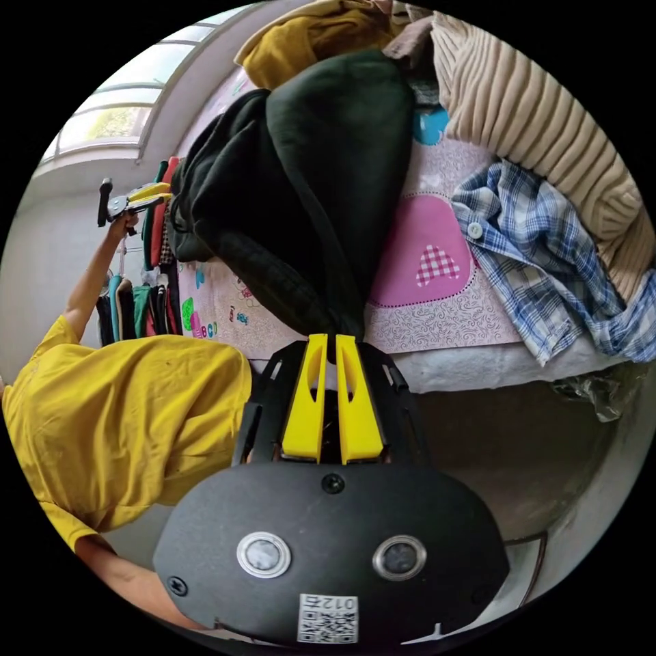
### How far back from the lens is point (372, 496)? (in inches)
1.6

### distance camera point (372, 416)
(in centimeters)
7.0

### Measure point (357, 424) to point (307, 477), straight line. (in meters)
0.029

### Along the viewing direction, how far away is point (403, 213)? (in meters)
0.182

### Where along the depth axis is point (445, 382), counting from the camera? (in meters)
0.181

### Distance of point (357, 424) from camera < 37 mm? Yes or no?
No.

